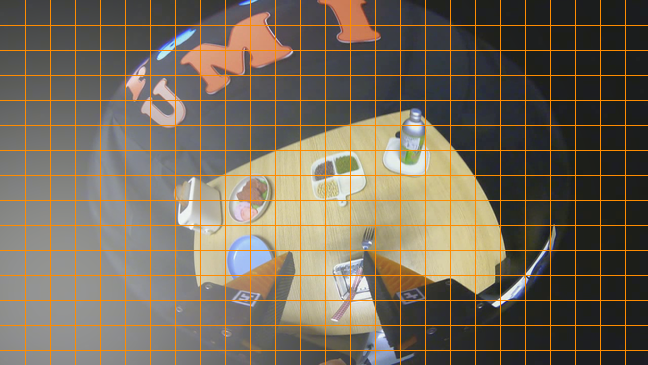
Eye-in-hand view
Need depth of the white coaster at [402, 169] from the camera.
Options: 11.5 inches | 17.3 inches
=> 17.3 inches
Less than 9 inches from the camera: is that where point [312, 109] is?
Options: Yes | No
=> No
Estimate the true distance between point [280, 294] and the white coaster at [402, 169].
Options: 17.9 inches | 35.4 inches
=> 17.9 inches
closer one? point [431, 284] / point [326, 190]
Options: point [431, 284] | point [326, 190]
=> point [431, 284]
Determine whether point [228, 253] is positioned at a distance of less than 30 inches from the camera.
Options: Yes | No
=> Yes
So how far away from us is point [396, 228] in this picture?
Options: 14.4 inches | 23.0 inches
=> 14.4 inches
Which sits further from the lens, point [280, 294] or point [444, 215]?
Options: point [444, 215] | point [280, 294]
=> point [444, 215]
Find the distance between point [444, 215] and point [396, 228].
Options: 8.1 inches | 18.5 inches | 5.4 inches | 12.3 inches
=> 5.4 inches
